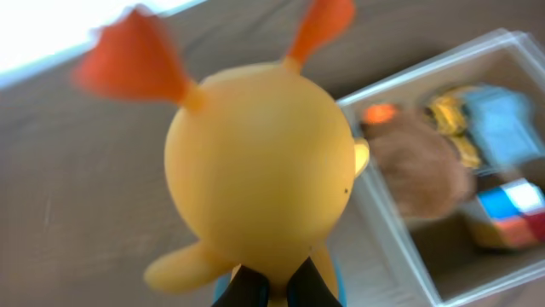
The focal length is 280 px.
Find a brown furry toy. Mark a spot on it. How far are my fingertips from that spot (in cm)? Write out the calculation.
Where the fingertips would meet: at (271, 252), depth ≈ 9.5 cm
Brown furry toy: at (428, 178), depth ≈ 24.5 cm
Ahead = object depth - fingertip depth = 24.5 - 9.5 = 15.0 cm
Right of the fingertips ≈ 13.8 cm
Down from the fingertips ≈ -1.2 cm
Total distance = √(ahead² + right² + down²) = √(15.0² + 13.8² + (-1.2)²) = 20.4 cm
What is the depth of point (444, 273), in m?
0.291
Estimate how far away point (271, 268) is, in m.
0.072
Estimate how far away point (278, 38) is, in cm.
41.8
